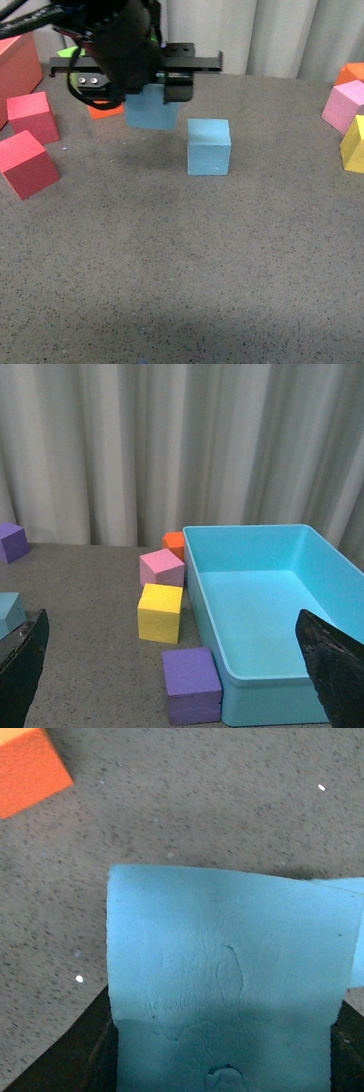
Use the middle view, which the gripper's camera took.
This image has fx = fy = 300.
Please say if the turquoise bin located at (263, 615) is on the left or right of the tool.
right
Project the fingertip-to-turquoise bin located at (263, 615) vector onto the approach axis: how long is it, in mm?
300
